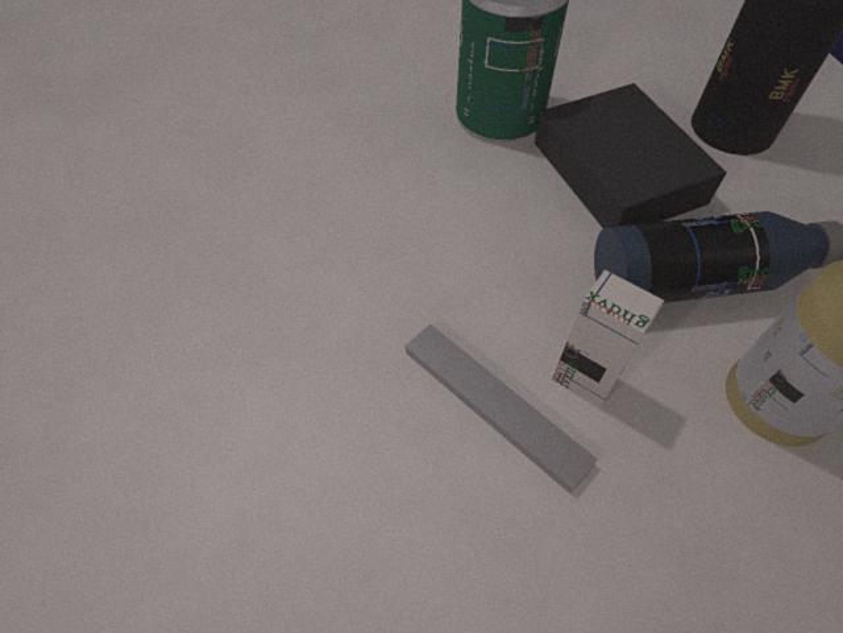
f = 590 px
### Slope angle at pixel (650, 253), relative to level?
About 23 deg

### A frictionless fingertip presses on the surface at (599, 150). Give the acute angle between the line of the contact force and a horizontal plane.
About 90 deg

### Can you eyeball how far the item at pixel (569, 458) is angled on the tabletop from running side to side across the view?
About 44 deg

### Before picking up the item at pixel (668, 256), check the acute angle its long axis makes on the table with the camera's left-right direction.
About 8 deg

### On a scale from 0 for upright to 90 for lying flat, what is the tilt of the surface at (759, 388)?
About 0 deg

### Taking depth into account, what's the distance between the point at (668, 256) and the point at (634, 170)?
About 9 centimetres

